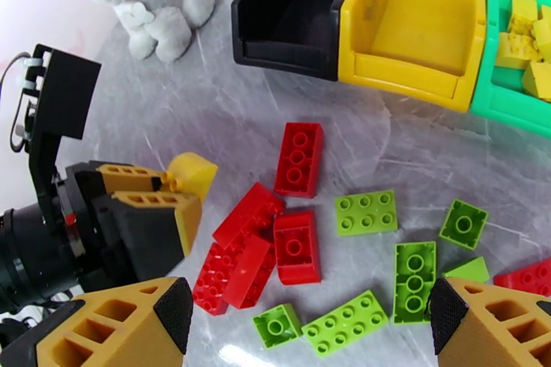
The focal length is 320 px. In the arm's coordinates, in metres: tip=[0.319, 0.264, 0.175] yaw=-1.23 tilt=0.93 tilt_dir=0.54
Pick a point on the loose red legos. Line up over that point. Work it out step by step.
Loose red legos: at (297, 159)
Where the gripper would land: (367, 282)
Error right in the picture ≈ -0.054 m
Error up in the picture ≈ 0.108 m
Picture right, in the arm's axes = (cos(yaw), sin(yaw)) = (cos(-1.23), sin(-1.23)) = (0.334, -0.942)
Picture up, in the arm's axes = (-sin(yaw), cos(yaw)) = (0.942, 0.334)
Move = error right * picture right + error up * picture up = -0.054 * (0.334, -0.942) + 0.108 * (0.942, 0.334) = (0.084, 0.087) m
Target = tip + move = (0.319, 0.264) + (0.084, 0.087) = (0.403, 0.351) m
Length of the move = sqrt(0.084^2 + 0.087^2) = 0.121 m
Lined up already (within 0.02 m)? 0.121 >= 0.02, so no
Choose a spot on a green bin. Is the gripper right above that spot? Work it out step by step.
Green bin: at (525, 117)
Where the gripper would land: (367, 282)
Error right in the picture ≈ 0.147 m
Error up in the picture ≈ 0.112 m
Picture right, in the arm's axes = (cos(yaw), sin(yaw)) = (cos(-1.23), sin(-1.23)) = (0.334, -0.942)
Picture up, in the arm's axes = (-sin(yaw), cos(yaw)) = (0.942, 0.334)
Move = error right * picture right + error up * picture up = 0.147 * (0.334, -0.942) + 0.112 * (0.942, 0.334) = (0.155, -0.101) m
Target = tip + move = (0.319, 0.264) + (0.155, -0.101) = (0.474, 0.163) m
Length of the move = sqrt(0.155^2 + (-0.101)^2) = 0.185 m
Lined up (within 0.02 m)? 0.185 >= 0.02, so no
